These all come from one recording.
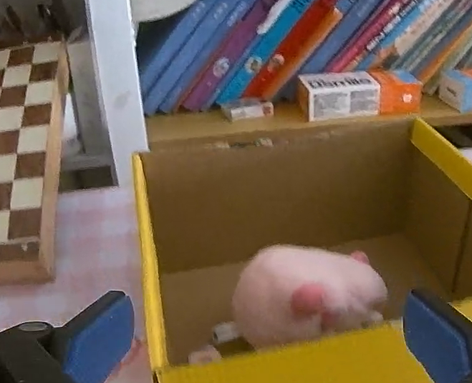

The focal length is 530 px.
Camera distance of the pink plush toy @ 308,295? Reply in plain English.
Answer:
From where the picture was taken, the pink plush toy @ 308,295 is about 12.5 inches away.
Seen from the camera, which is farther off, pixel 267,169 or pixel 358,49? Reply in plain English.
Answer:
Between pixel 267,169 and pixel 358,49, the more distant from the lens is pixel 358,49.
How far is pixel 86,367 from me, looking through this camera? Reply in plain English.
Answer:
In camera coordinates, pixel 86,367 has a depth of 4.2 inches.
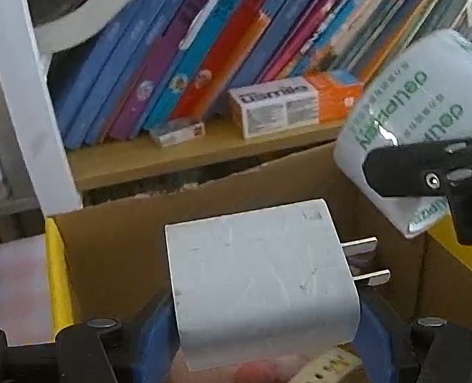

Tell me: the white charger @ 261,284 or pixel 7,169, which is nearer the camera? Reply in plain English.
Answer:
Between pixel 7,169 and the white charger @ 261,284, the nearer to the camera turns out to be the white charger @ 261,284.
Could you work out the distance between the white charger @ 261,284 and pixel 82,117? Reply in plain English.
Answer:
Going straight from the white charger @ 261,284 to pixel 82,117 covers 19.4 inches.
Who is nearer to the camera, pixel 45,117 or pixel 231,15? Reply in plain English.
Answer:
For pixel 45,117 versus pixel 231,15, closer to the camera is pixel 45,117.
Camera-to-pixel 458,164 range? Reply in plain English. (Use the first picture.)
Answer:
The depth of pixel 458,164 is 14.6 inches.
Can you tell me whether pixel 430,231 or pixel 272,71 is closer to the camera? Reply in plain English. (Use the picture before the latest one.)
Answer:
Looking at pixel 430,231 and pixel 272,71, the camera sits closer to pixel 430,231.
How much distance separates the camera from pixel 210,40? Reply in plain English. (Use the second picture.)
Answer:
The range from the camera to pixel 210,40 is 22.4 inches.
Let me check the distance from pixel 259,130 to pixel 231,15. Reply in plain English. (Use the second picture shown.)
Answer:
As the crow flies, pixel 259,130 to pixel 231,15 is 5.2 inches.
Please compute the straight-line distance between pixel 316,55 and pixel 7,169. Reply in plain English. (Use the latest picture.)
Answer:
The 3D distance between pixel 316,55 and pixel 7,169 comes to 15.1 inches.
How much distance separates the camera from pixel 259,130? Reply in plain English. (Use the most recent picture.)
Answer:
The depth of pixel 259,130 is 22.6 inches.
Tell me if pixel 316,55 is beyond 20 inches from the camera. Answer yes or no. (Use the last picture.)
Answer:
yes
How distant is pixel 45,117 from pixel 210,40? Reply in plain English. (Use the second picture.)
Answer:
A string stretched from pixel 210,40 to pixel 45,117 would measure 7.9 inches.
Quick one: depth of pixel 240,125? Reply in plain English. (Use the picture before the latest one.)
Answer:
The depth of pixel 240,125 is 24.3 inches.
